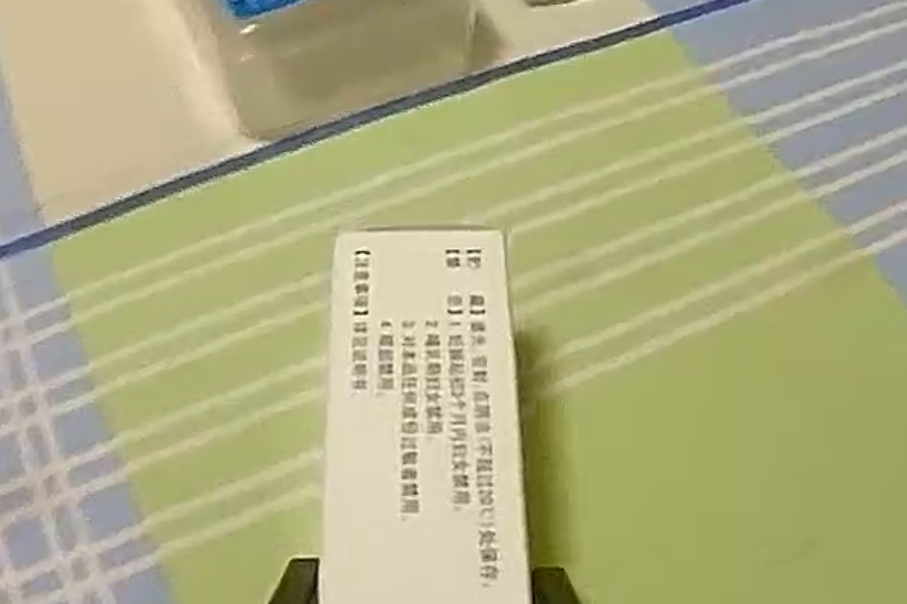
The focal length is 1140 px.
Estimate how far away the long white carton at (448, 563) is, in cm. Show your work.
Real size ≈ 2.5 cm
Opposite edges: (318, 563), (528, 563)
Size in pixels = 528 − 318 = 210 px
Distance from the camera = focal length × real size ÷ size in pixels = 1140 × 2.5 ÷ 210 = 13.6 cm
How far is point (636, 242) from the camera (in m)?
0.222
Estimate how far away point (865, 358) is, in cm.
20.6
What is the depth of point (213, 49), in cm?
23.1
